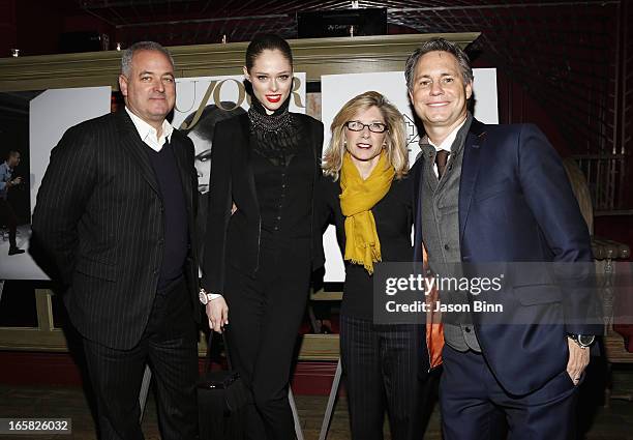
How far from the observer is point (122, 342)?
2.12 metres

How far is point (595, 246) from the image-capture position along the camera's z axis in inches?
120

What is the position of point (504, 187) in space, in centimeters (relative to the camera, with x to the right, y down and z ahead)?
(57, -10, 159)

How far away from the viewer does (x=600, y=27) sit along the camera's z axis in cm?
538

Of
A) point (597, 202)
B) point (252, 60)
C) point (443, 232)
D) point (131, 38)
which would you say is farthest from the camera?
point (131, 38)

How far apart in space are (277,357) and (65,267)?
37.6 inches

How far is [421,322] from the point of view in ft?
6.28

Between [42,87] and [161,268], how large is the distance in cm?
185

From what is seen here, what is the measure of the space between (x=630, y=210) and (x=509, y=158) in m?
3.67

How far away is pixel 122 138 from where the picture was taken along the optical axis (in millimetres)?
2117

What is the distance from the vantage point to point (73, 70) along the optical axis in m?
3.28

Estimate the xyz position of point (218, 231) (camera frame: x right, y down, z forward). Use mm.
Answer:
(-401, 47, 2154)

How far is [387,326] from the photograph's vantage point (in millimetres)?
2025

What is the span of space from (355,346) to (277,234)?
541mm

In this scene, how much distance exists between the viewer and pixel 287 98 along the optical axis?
84.4 inches

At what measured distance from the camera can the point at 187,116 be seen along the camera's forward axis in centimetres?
312

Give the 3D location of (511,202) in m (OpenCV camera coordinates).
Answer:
(0.59, -0.05, 1.59)

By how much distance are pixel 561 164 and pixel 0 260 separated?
330 cm

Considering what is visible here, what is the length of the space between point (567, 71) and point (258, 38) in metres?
4.24

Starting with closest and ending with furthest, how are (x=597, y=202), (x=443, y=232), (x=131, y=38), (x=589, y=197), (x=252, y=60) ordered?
(x=443, y=232), (x=252, y=60), (x=589, y=197), (x=597, y=202), (x=131, y=38)

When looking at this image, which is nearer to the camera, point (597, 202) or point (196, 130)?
point (196, 130)

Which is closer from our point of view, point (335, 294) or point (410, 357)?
point (410, 357)

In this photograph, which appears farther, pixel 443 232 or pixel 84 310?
pixel 84 310
